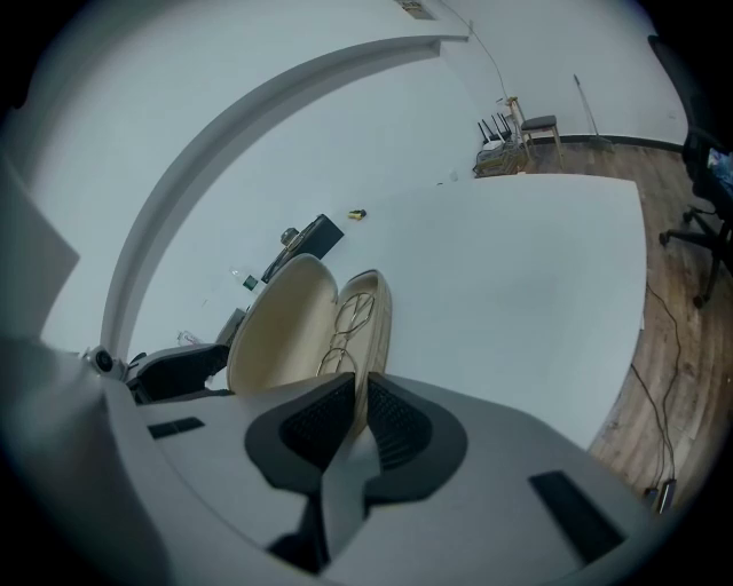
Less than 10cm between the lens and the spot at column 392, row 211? nope
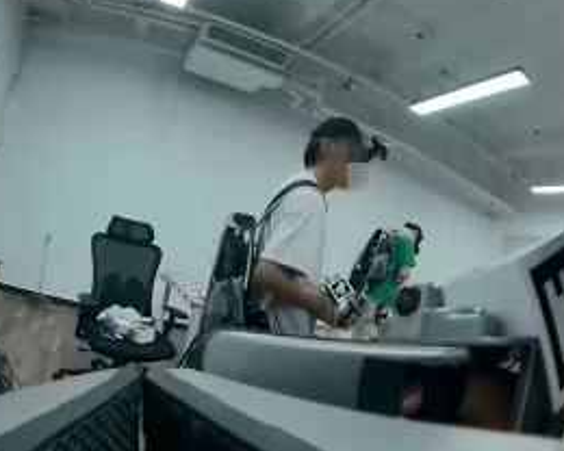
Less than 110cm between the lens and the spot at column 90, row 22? nope
